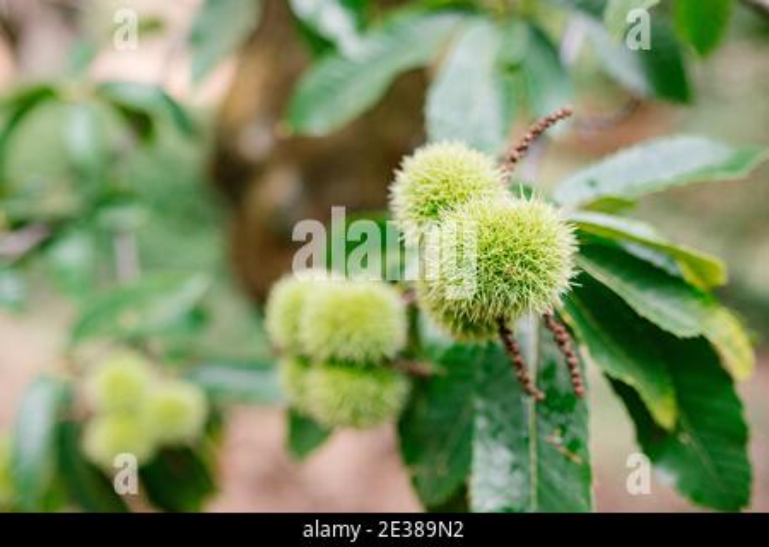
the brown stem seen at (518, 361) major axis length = 3 centimetres
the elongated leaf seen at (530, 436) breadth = 5 centimetres
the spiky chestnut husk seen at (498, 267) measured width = 6 centimetres
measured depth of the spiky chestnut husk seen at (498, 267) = 37 centimetres
